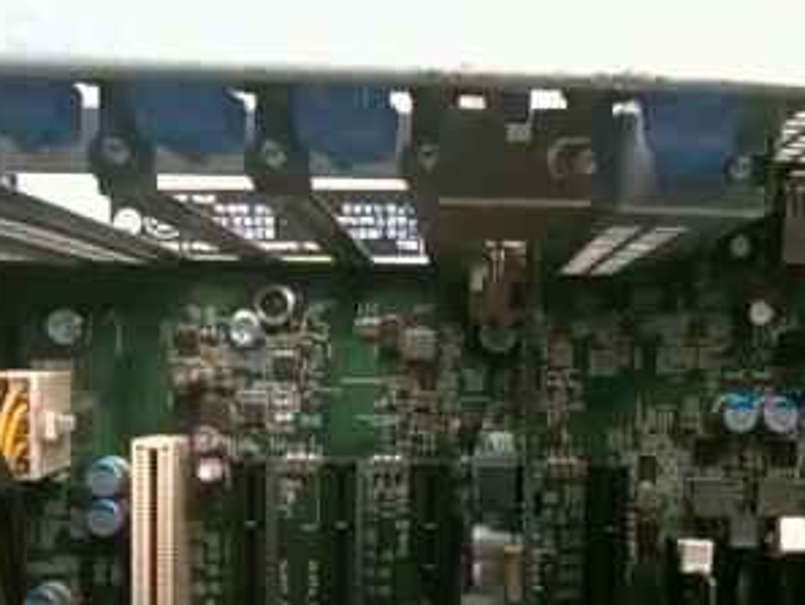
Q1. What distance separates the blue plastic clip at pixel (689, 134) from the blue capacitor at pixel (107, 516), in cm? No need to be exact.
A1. 17

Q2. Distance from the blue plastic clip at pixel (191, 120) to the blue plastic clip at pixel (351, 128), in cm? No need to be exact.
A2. 2

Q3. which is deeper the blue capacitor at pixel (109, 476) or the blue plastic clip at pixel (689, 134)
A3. blue capacitor

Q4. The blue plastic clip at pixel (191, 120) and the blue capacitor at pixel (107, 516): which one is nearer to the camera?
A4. blue plastic clip

